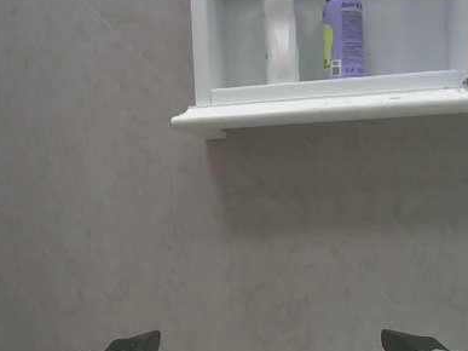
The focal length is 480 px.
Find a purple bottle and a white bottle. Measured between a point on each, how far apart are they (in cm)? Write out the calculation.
Purple bottle: at (345, 24), depth ≈ 49.3 cm
White bottle: at (278, 18), depth ≈ 50.0 cm
Gap in the image plane ≈ 6.9 cm
Depth gap = 50.0 - 49.3 = 0.7 cm
Straight-line distance = sqrt(gap in the image plane^2 + depth gap^2) = sqrt(6.9^2 + 0.7^2) = 6.9 cm
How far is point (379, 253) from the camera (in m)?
0.57
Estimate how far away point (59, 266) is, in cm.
64.3
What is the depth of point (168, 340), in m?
0.63
